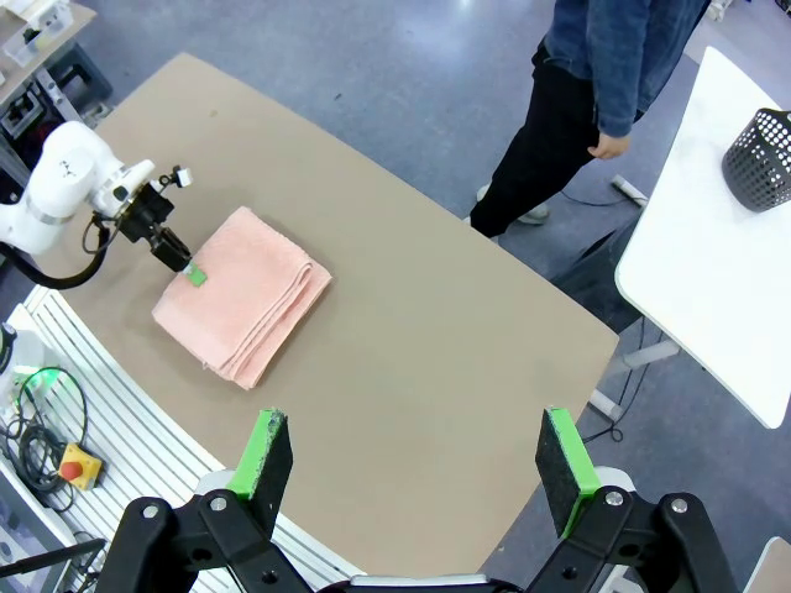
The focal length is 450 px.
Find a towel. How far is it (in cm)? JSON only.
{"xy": [246, 290], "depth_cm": 68.9}
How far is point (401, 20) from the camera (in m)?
2.167
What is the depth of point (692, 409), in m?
1.648
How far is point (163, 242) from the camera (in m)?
0.626
